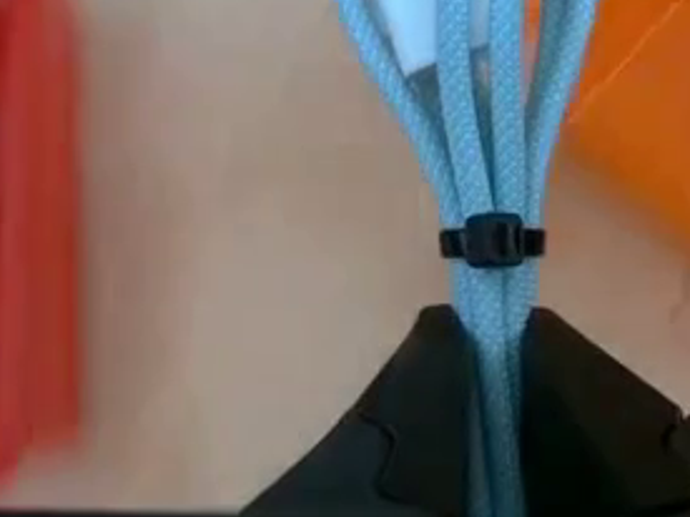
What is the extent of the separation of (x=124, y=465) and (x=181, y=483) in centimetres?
1.4

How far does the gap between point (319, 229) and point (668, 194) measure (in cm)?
8.6

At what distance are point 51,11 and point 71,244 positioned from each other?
59mm

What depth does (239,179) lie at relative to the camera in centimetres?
21.0

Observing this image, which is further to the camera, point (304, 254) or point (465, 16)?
point (304, 254)

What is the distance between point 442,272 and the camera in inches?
7.82

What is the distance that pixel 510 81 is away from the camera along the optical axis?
8.9 cm

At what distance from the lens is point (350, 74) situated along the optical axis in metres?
0.22

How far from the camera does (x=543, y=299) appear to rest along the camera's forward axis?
195 mm

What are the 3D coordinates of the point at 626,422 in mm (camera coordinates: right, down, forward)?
(24, 14, 70)

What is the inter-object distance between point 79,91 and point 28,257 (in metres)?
0.07

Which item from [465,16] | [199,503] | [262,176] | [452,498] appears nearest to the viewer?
[452,498]

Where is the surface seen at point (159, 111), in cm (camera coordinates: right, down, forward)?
(-4.9, -4.0, 21.8)

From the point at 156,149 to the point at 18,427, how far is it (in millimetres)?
88

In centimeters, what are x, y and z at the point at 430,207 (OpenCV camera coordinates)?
(2.2, -1.3, 20.4)

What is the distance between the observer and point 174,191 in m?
0.21

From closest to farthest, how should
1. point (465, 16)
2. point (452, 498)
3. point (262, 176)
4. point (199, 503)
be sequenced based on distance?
point (452, 498)
point (465, 16)
point (199, 503)
point (262, 176)

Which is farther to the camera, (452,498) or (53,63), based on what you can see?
(53,63)

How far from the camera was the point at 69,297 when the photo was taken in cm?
19.8

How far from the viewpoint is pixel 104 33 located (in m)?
0.23

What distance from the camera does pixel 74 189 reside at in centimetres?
21.1

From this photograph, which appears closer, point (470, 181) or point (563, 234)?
point (470, 181)

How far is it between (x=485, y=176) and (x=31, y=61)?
0.419 feet
